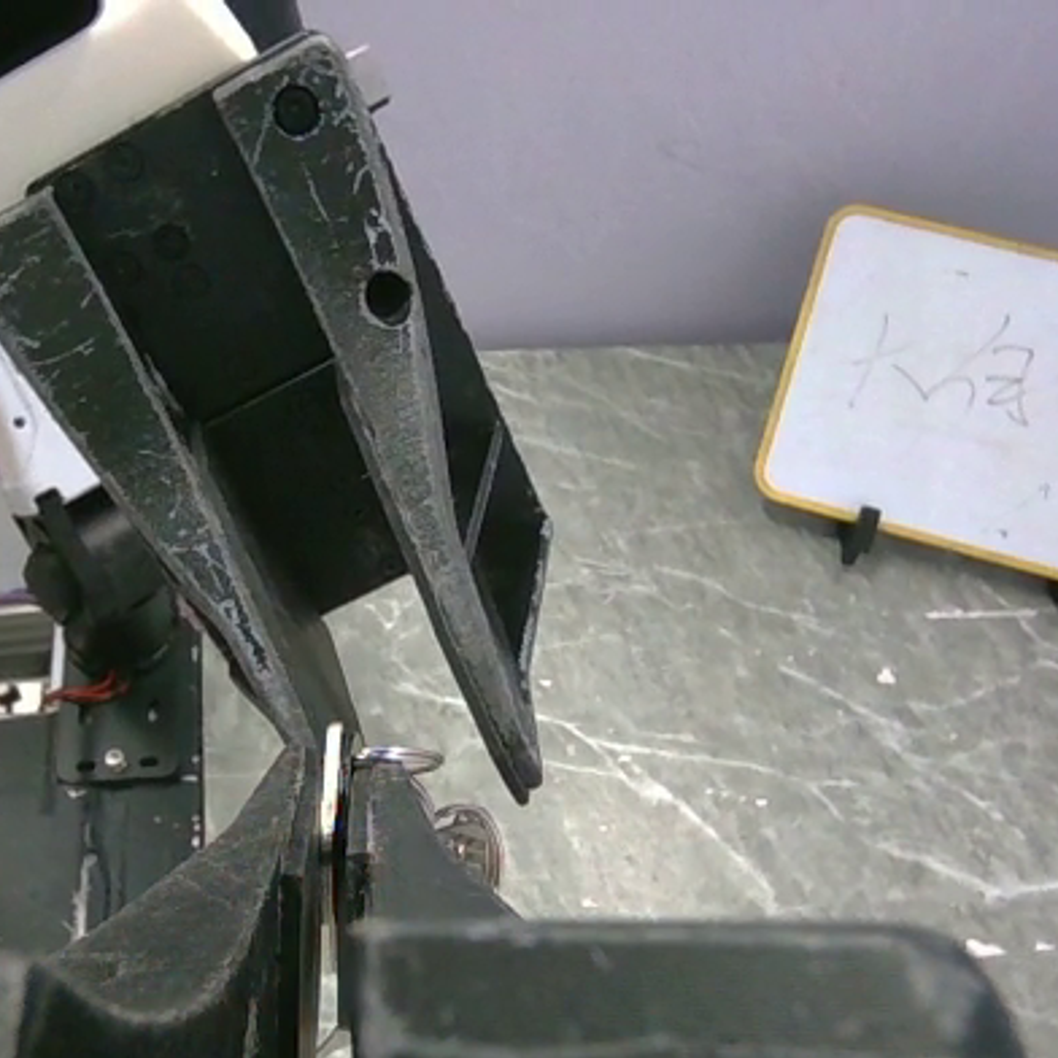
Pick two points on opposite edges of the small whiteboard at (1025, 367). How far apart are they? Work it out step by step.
Physical span: about 21.0 cm
Endpoints: (974, 554), (1057, 254)
Span in pixels = sqrt((1057 - 974)^2 + (554 - 254)^2) = 311 px
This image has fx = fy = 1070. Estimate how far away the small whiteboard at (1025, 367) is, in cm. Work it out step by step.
Depth = focal length * physical span / span in pixels = 1070 * 21.0 / 311 = 72.3 cm
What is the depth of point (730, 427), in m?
0.80
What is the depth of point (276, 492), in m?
0.22
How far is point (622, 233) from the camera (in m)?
0.79
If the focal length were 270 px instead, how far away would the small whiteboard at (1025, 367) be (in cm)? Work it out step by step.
Depth = focal length * physical span / span in pixels = 270 * 21.0 / 311 = 18.2 cm
